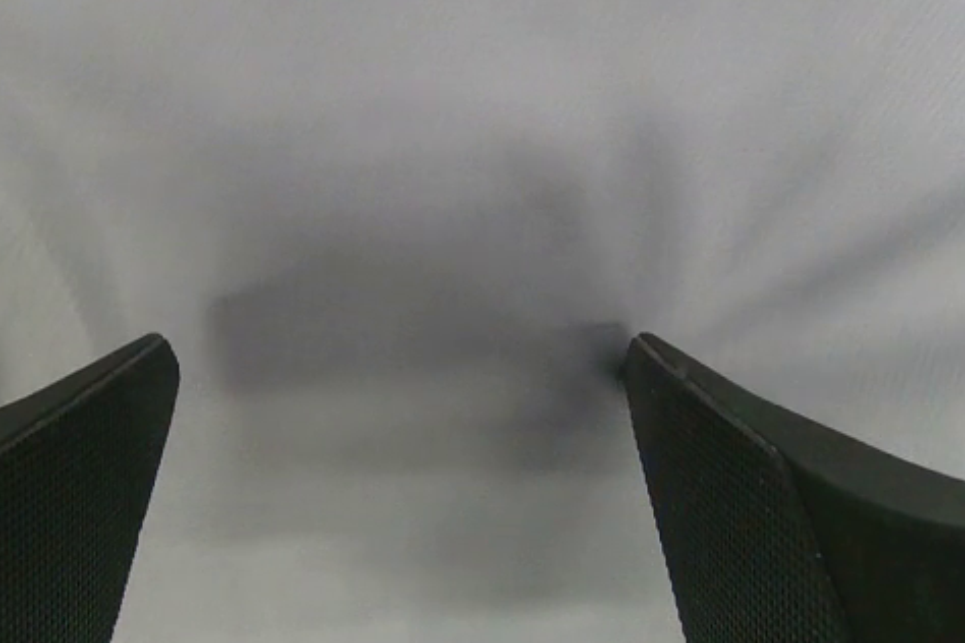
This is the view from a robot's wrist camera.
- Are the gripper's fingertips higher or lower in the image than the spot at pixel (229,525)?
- Higher.
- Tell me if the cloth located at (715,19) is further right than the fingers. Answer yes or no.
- Yes.
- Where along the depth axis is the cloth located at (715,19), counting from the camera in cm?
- ~13.7 cm.
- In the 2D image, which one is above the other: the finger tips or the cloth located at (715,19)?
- The cloth located at (715,19).
